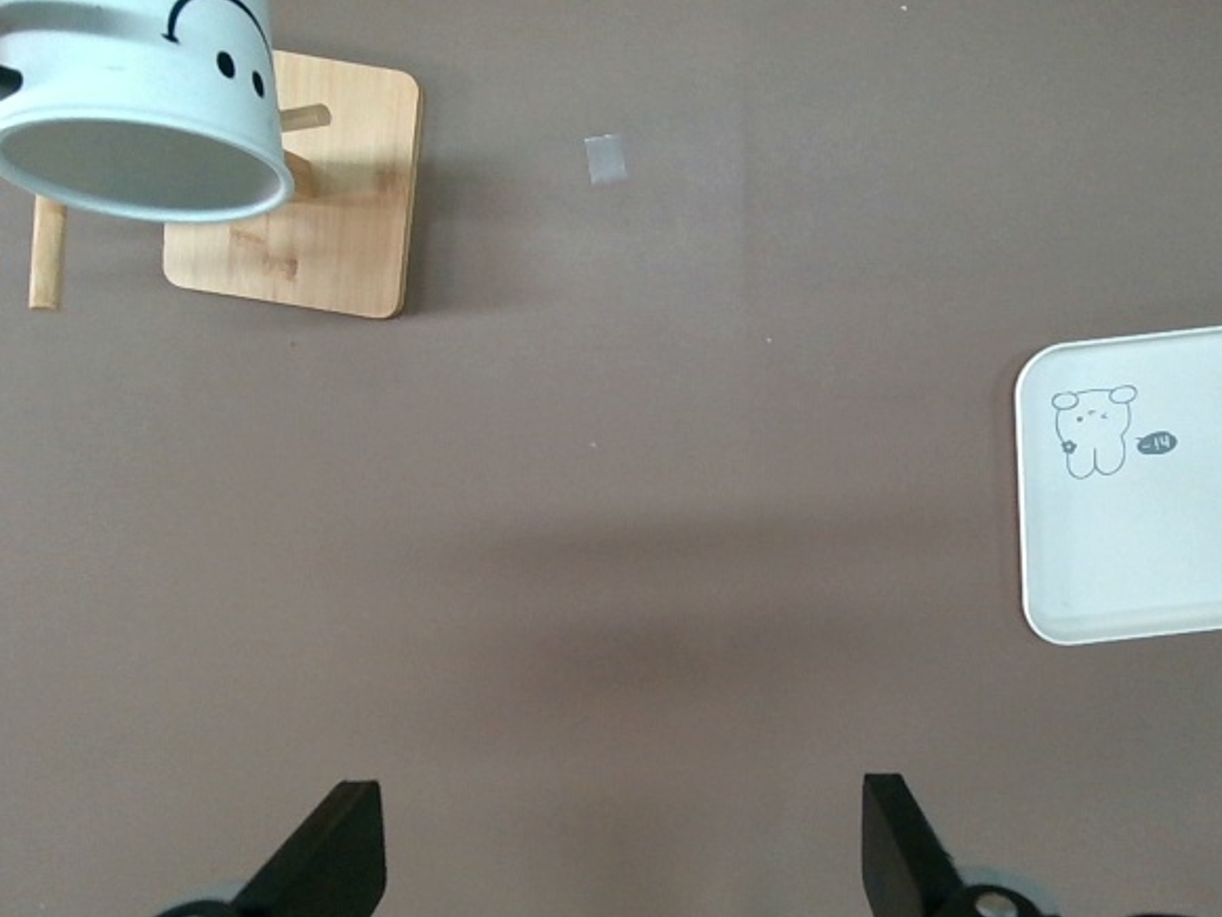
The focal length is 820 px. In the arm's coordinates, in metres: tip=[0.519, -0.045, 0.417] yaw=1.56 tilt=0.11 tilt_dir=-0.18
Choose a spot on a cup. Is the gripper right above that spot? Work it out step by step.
Cup: at (137, 99)
Going straight down, the gripper lands at: (676, 458)
Error right in the image ≈ -0.165 m
Error up in the image ≈ 0.169 m
Image right, in the arm's axes = (cos(yaw), sin(yaw)) = (cos(1.56), sin(1.56)) = (0.011, 1.000)
Image up, in the arm's axes = (-sin(yaw), cos(yaw)) = (-1.000, 0.011)
Move = error right × image right + error up × image up = -0.165 × (0.011, 1.000) + 0.169 × (-1.000, 0.011) = (-0.171, -0.163) m
Target = tip + move = (0.519, -0.045) + (-0.171, -0.163) = (0.348, -0.208) m
Distance to move = √((-0.171)² + (-0.163)²) = 0.236 m
Lined up (within 0.02 m)? 0.236 ≥ 0.02, so no
